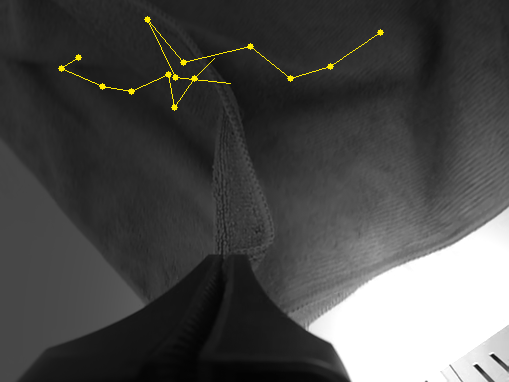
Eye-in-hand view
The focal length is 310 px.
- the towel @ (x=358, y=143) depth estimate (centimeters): 20.1
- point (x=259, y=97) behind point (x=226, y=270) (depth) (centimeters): 8.3
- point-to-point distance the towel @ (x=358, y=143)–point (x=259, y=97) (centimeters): 7.2
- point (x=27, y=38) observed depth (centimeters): 19.6
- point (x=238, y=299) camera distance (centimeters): 8.9
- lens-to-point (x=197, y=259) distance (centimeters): 19.1
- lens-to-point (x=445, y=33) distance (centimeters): 19.0
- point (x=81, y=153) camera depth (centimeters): 19.5
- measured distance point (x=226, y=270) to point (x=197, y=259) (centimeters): 7.7
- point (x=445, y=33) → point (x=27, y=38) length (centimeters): 26.4
